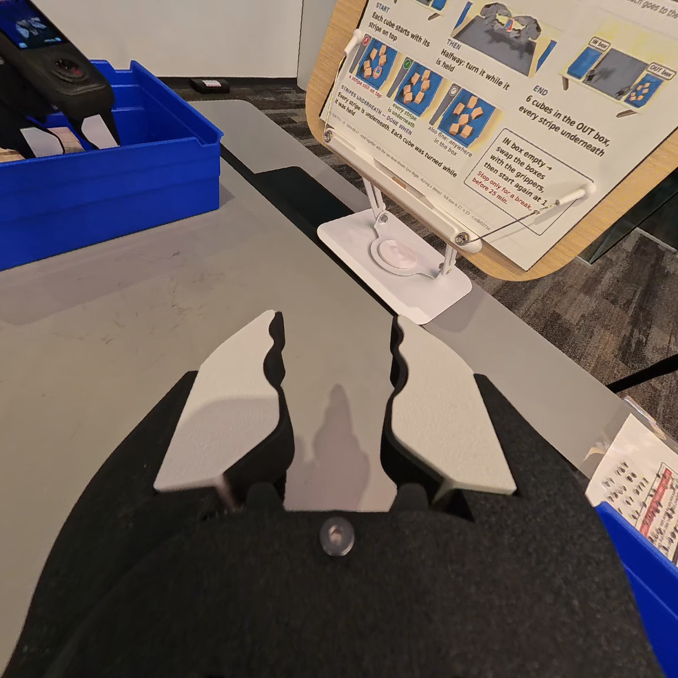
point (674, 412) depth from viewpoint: 57 inches
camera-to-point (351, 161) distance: 12 inches
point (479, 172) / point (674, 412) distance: 80 inches
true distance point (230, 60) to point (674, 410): 154 inches
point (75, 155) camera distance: 10 inches
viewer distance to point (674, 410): 57 inches
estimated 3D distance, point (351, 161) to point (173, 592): 14 inches
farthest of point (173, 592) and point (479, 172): point (479, 172)
